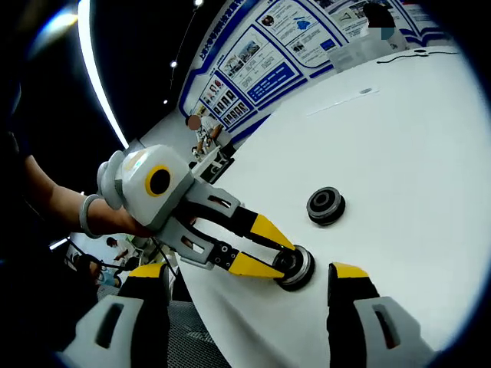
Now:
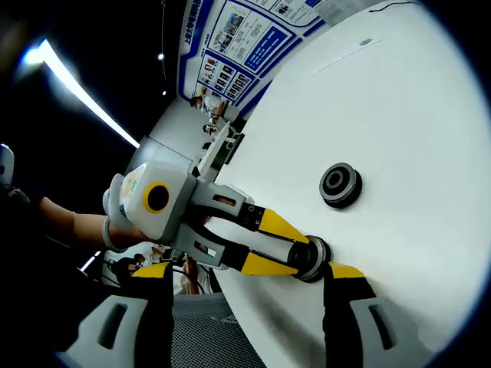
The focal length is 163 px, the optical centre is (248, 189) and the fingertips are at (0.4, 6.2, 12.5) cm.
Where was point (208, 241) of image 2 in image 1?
[196, 238]
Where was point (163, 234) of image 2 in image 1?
[152, 221]
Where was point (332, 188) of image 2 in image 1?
[318, 206]
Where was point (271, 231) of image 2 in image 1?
[261, 234]
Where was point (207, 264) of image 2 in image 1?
[192, 262]
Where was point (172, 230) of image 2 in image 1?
[161, 220]
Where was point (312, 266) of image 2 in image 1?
[295, 272]
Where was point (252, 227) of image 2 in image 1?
[243, 229]
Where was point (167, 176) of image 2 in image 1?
[173, 164]
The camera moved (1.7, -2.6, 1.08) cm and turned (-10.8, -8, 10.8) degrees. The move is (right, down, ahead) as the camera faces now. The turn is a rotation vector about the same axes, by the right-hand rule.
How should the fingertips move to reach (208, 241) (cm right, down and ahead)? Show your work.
In image 1: (196, 238)
Lens distortion: small
With the camera's turn undone = (196, 238) rotated by (10.8, 8, -10.8) degrees = (228, 211)
Parallax in y = 211 - 241 = -30 px
Pixels from centre = 211 - 189 = 22 px
Depth = (focal length · move down - pixels from centre · move ahead) / parallax = (163 · (-2.6) - 22 · 1.08) / (-30) = (-423.8 - 23.76) / (-30) = -447.56 / (-30) = 14.9 cm
Right of the camera ≈ -3.9 cm
Down from the camera ≈ 5.1 cm
From the fingertips = (right, down, depth) - fingertips = (-3.9, 5.1, 14.9) - (0.4, 6.2, 12.5) = (-4.3, -1.1, 2.4) cm
Between the fingers? no
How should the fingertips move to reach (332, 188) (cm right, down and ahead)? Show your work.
In image 1: (318, 206)
Lens distortion: small
With the camera's turn undone = (318, 206) rotated by (10.8, 8, -10.8) degrees = (346, 159)
Parallax in y = 159 - 188 = -29 px
Pixels from centre = 159 - 189 = -30 px
Depth = (focal length · move down - pixels from centre · move ahead) / parallax = (163 · (-2.6) - (-30) · 1.08) / (-29) = (-423.8 - (-32.4)) / (-29) = -391.4 / (-29) = 13.5 cm
Right of the camera ≈ 7.7 cm
Down from the camera ≈ -0.1 cm
From the fingertips = (right, down, depth) - fingertips = (7.7, -0.1, 13.5) - (0.4, 6.2, 12.5) = (7.3, -6.3, 1.0) cm
Between the fingers? no
